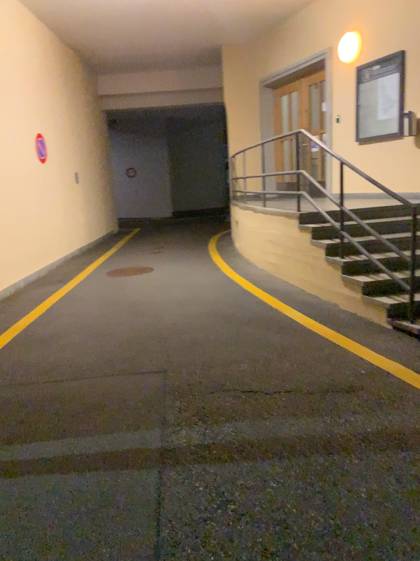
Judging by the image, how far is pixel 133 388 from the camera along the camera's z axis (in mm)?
3240

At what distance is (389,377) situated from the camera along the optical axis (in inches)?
127

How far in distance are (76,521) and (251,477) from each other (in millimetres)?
831

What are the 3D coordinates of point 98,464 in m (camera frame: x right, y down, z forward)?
(-0.58, 1.00, 2.45)

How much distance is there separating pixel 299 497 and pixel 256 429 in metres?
0.59

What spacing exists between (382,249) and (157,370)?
8.84 feet

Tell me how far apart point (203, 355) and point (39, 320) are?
2.04m

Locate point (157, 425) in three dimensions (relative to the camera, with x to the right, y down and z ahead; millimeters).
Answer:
(-307, 896, 2779)

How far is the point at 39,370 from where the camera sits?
11.8 ft

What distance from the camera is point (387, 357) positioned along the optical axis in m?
3.54

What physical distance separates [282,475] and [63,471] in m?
1.12

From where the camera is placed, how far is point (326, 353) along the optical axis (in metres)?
3.65

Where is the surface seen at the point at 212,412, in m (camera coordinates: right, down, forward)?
(0.02, 0.85, 2.89)

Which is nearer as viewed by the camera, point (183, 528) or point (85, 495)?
point (183, 528)

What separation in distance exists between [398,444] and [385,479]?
324 millimetres

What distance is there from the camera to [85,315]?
492 centimetres

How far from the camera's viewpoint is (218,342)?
4.01m

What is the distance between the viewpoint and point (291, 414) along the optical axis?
282cm

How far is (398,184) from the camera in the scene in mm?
4562
